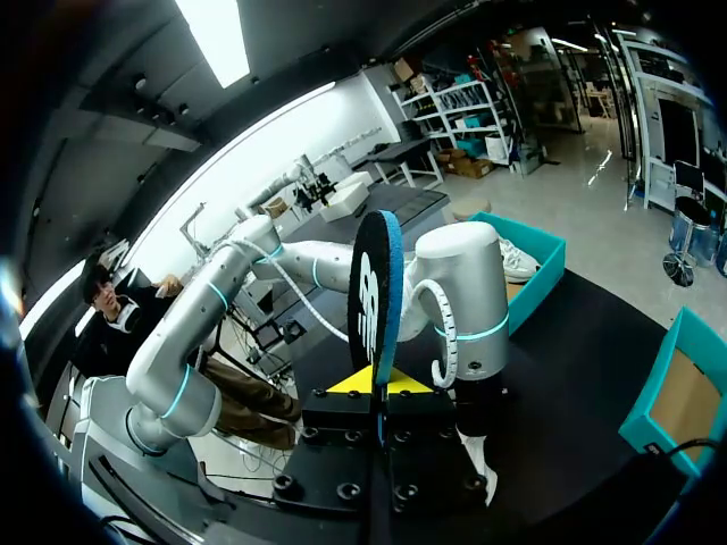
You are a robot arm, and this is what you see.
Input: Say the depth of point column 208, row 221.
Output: About 12.1 feet
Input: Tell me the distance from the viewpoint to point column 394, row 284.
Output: About 0.3 feet
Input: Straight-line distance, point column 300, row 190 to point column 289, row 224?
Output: About 3.5 feet
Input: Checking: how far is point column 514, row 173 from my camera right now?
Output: About 9.2 feet
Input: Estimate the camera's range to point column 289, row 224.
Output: About 13.6 feet
